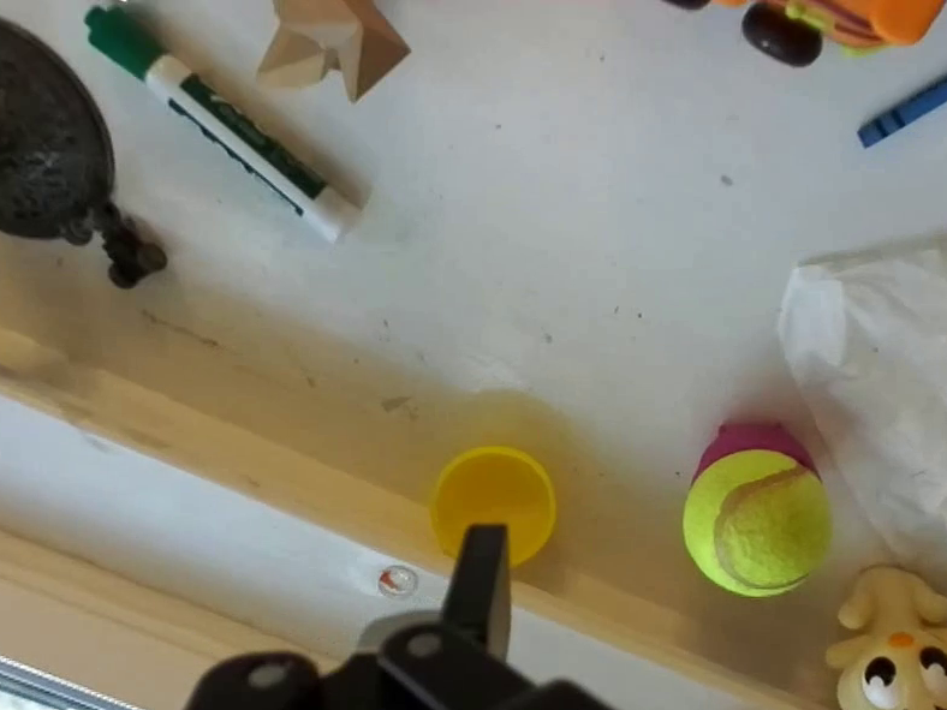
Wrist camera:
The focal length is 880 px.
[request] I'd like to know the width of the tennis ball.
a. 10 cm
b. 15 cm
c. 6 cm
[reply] c
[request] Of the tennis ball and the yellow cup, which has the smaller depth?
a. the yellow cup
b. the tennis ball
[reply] b
